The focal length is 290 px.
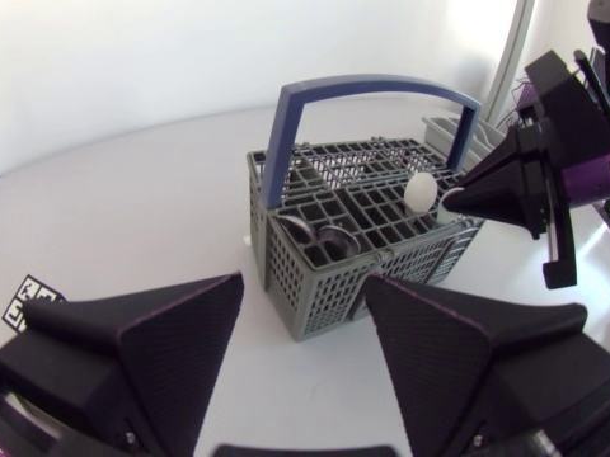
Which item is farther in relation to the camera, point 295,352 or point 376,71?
point 376,71

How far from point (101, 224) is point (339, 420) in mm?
370

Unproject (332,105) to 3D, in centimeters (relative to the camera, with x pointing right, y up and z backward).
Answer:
(7.2, 31.9, -70.1)

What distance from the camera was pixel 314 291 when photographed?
194mm

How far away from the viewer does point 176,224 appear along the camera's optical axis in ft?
1.137

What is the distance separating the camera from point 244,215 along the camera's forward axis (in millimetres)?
375

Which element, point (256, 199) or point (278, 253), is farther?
point (256, 199)

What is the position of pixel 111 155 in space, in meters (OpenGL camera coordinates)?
(-0.361, 0.129, -0.435)

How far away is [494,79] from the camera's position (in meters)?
0.765

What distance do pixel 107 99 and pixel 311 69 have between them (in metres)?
0.489

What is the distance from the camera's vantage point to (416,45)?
2.446 ft

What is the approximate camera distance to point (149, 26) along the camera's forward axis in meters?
0.385

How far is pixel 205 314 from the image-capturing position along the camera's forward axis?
7.6 centimetres

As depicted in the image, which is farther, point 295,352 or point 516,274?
point 516,274

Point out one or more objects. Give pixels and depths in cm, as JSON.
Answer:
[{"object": "basket", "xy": [355, 235], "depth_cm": 20.3}]

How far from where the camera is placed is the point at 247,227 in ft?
1.176

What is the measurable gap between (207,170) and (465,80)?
1.160 metres

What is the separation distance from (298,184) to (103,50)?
491mm
